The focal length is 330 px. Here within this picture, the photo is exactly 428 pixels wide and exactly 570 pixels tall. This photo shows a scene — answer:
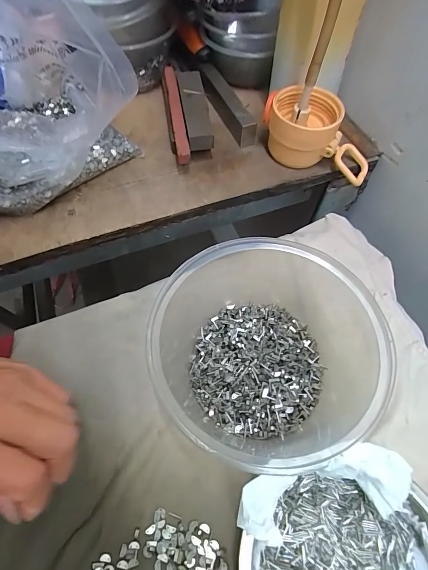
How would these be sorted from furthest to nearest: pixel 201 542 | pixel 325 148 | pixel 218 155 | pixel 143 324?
pixel 218 155, pixel 325 148, pixel 143 324, pixel 201 542

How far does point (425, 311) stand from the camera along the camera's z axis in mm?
389

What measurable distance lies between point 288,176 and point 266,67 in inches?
5.30

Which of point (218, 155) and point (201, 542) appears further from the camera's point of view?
point (218, 155)

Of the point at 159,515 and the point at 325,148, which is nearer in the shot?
the point at 159,515

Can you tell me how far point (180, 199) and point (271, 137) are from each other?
10.7cm

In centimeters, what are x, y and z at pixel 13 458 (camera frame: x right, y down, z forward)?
(-10.1, 8.8, 16.4)

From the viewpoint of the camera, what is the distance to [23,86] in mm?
316

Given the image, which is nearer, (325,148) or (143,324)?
(143,324)

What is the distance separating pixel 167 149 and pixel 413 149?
0.24 m

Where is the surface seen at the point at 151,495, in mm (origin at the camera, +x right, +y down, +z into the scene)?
(-40, 136, 210)

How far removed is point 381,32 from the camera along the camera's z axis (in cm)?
29.3

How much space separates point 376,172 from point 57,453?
36.8 cm

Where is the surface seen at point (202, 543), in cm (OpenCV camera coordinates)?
(-0.7, 15.7, 19.7)

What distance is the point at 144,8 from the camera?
0.30 m

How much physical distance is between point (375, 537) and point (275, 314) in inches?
6.13

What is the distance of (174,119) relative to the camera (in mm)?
322

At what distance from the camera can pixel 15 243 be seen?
0.28 metres

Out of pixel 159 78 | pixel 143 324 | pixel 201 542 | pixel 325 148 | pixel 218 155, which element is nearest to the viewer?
pixel 201 542

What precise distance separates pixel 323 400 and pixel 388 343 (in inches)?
2.81

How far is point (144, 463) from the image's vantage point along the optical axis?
21.8cm

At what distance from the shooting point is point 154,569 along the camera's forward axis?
0.19m

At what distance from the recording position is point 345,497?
212mm
